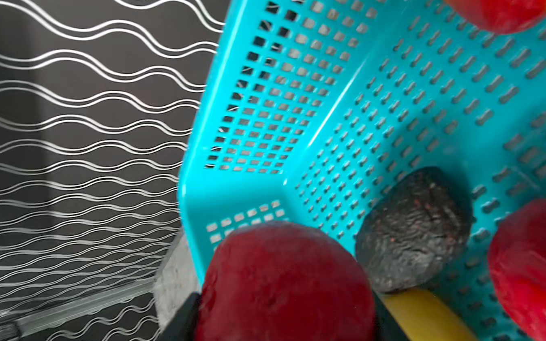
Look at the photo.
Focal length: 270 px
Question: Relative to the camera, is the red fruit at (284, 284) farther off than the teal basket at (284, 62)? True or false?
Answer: False.

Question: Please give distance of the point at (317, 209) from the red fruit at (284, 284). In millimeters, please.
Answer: 197

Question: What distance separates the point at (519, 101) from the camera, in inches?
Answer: 5

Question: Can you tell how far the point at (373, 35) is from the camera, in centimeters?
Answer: 19

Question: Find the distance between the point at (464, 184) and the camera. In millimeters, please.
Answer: 162

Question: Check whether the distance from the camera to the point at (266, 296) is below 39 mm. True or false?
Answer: False.

